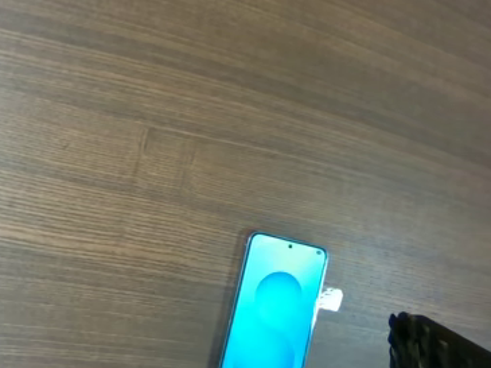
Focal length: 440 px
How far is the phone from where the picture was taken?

0.336 m.

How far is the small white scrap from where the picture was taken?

0.362 m.

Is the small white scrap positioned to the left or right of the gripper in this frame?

Right.

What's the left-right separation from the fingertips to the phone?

Right: 0.059 m.

